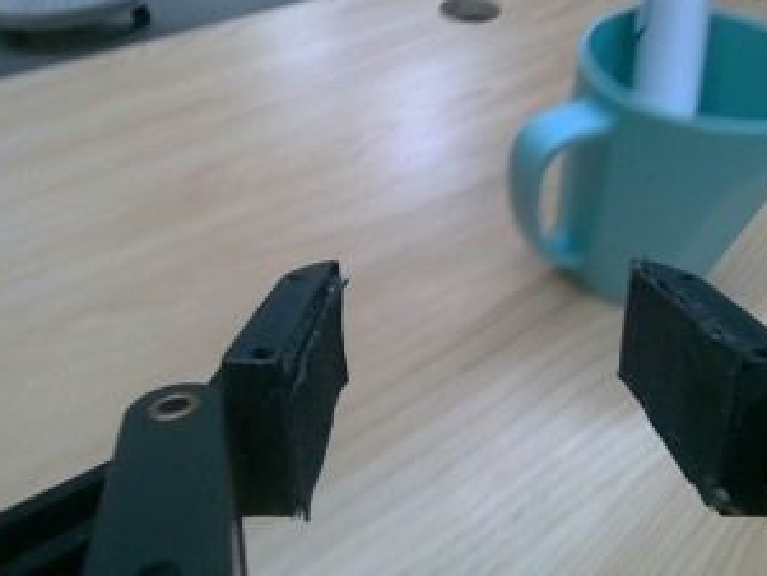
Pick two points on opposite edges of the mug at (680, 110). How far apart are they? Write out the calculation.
Actual span ≈ 12.7 cm
Opposite edges: (571, 269), (747, 16)
Span in pixels = √((747 − 571)² + (269 − 16)²) = 308 px
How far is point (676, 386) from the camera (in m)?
0.083
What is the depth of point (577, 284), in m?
0.256
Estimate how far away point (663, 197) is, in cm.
20.6
